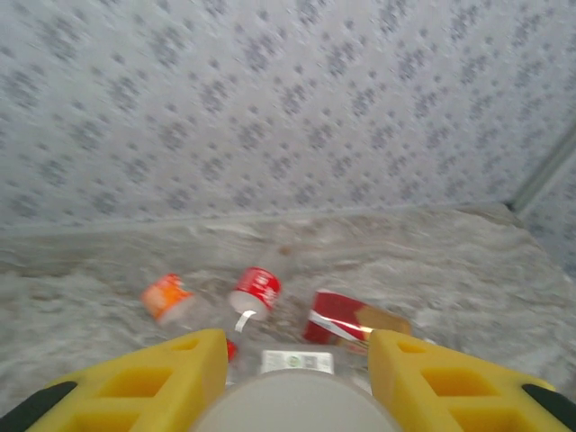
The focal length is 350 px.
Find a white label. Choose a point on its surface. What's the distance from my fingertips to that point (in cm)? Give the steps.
Where the fingertips would meet: at (297, 349), depth: about 9.3 cm
White label: at (274, 360), depth: about 42.7 cm
Forward = object depth - fingertip depth = 42.7 - 9.3 = 33.4 cm
Right of the fingertips: about -2.2 cm
Down from the fingertips: about 13.9 cm
Straight-line distance = sqrt(forward^2 + right^2 + down^2) = sqrt(33.4^2 + (-2.2)^2 + 13.9^2) = 36.2 cm
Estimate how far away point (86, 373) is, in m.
0.068
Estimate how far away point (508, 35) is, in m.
0.533
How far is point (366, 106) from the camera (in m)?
0.565
